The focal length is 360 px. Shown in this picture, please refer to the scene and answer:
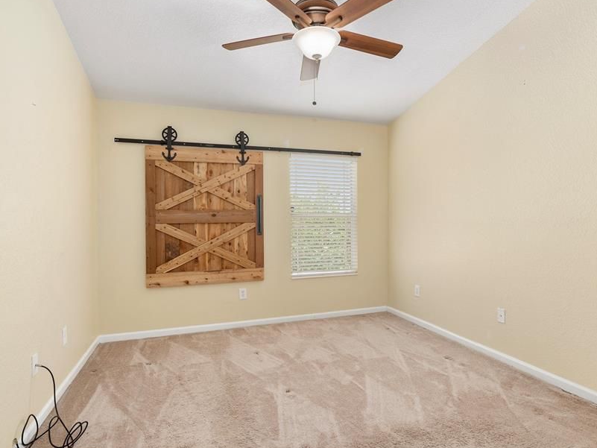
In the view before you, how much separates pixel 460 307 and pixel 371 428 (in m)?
1.77

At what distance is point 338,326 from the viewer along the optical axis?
13.2ft

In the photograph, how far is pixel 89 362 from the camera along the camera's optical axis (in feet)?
10.4

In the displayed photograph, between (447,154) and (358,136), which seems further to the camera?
(358,136)

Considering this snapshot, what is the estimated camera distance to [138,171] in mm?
3817

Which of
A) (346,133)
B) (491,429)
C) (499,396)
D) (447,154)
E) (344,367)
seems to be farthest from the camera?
(346,133)

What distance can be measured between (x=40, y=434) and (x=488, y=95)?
3.90 m

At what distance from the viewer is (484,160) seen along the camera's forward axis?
3.03 m

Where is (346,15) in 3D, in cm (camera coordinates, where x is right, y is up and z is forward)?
(28, 117, 198)

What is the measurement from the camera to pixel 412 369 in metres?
2.80

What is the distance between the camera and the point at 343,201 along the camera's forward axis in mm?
4493

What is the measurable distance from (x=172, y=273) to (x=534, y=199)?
3.44 meters

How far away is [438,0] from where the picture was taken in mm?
2411

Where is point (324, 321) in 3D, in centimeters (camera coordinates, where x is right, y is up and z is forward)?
(32, -116, 423)

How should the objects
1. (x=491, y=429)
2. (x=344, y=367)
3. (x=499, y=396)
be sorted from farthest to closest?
(x=344, y=367)
(x=499, y=396)
(x=491, y=429)

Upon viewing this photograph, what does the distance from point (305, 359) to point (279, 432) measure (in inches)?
42.6

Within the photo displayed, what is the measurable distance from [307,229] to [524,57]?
273cm

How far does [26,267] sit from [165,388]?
1239 millimetres

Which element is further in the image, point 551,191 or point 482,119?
point 482,119

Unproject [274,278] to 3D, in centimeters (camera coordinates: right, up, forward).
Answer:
(-27, -64, 424)

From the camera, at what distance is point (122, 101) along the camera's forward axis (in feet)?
12.3

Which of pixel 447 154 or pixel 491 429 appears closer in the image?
pixel 491 429

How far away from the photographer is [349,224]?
452 cm
